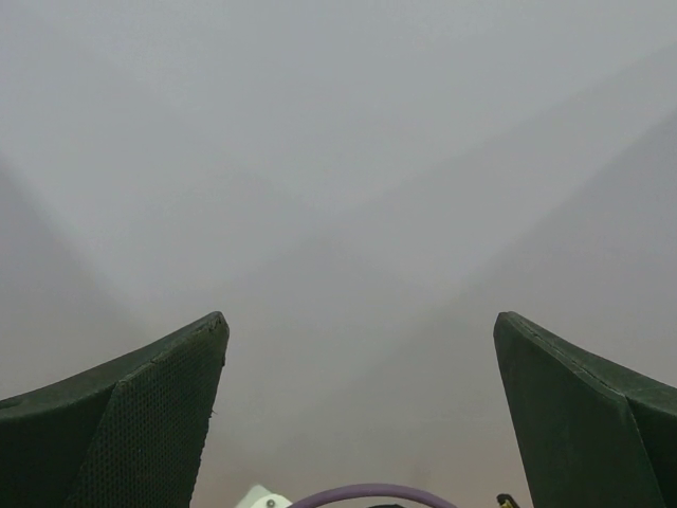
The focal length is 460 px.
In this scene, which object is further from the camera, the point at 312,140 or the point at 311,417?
the point at 311,417

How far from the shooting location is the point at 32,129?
1.700ft

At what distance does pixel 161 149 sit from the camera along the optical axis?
0.533 metres

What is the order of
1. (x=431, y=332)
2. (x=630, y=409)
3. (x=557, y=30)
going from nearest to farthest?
1. (x=630, y=409)
2. (x=557, y=30)
3. (x=431, y=332)

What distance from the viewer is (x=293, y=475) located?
0.695 metres

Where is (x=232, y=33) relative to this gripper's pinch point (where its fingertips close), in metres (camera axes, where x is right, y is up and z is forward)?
(-0.121, 0.256, 0.347)

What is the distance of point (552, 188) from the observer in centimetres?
57.2

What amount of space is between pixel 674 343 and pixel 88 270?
2.748 feet

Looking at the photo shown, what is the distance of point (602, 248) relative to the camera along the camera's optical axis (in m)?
0.605

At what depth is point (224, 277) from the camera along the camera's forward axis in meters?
0.587

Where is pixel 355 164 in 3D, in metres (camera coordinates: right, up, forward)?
(0.022, 0.107, 0.550)

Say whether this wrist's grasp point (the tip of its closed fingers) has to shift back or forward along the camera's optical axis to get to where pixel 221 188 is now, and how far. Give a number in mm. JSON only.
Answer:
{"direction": "forward", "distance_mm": 402}

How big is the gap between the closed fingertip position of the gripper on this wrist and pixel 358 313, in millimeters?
470

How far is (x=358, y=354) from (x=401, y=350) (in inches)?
2.41

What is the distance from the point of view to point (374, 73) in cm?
51.6

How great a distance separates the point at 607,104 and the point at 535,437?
1.832 feet

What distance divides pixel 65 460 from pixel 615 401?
8.9cm

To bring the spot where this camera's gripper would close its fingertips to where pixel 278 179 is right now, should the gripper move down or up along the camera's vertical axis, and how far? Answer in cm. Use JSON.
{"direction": "up", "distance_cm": 10.9}

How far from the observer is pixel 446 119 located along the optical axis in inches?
21.11

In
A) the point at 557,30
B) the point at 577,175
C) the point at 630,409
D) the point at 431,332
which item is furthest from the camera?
the point at 431,332

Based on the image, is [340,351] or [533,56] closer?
[533,56]

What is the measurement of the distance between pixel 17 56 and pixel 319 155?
330 millimetres

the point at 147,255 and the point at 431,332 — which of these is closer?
the point at 147,255

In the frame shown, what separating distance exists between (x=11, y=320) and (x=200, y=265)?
0.245 m

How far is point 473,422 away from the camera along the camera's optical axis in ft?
2.253

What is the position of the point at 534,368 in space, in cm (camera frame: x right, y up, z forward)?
(5.0, -2.9, 11.3)

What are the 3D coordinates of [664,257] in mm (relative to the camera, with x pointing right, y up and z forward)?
(463, -5, 616)
